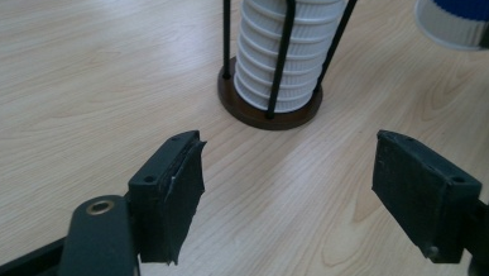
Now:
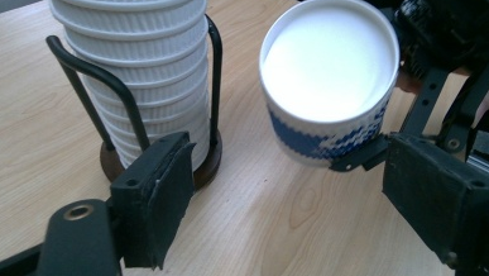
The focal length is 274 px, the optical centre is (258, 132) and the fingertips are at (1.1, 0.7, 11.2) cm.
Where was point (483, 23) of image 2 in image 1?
out of view
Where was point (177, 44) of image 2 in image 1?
out of view
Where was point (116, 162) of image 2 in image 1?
[232, 90]
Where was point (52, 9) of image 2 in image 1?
out of view
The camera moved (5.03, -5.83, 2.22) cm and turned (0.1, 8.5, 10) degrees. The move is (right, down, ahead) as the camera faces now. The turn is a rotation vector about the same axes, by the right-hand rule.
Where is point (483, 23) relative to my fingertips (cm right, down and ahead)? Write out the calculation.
Match in image 1: out of view, so can't triangulate
Estimated depth ≈ 12.4 cm
Right of the camera = (x − centre x) × depth ÷ focal length = (483 − 258) × 12.4 ÷ 274 = 10.2 cm
Down from the camera = (y − centre y) × depth ÷ focal length = (23 − 132) × 12.4 ÷ 274 = -4.9 cm
From the fingertips = (right, down, depth) − fingertips = (10.2, -4.9, 12.4) − (1.1, 0.7, 11.2) = (9.1, -5.6, 1.2) cm
Would closing now pinch that exact spot? no
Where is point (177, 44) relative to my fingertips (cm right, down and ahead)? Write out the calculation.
Match in image 1: out of view, so can't triangulate
Estimated depth ≈ 14.3 cm
Right of the camera = (x − centre x) × depth ÷ focal length = (177 − 258) × 14.3 ÷ 274 = -4.2 cm
Down from the camera = (y − centre y) × depth ÷ focal length = (44 − 132) × 14.3 ÷ 274 = -4.6 cm
From the fingertips = (right, down, depth) − fingertips = (-4.2, -4.6, 14.3) − (1.1, 0.7, 11.2) = (-5.3, -5.3, 3.1) cm
Would closing now pinch that exact spot? no
